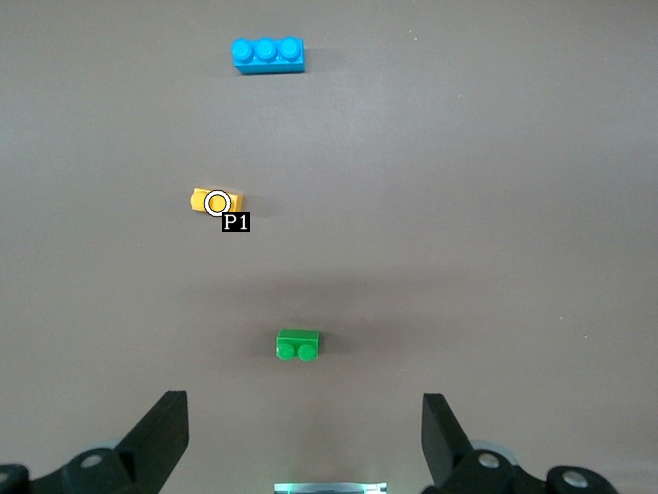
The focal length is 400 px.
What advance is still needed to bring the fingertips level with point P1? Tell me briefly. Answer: About 15.9 in.
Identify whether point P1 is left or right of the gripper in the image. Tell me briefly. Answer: Left, as far as I can tell.
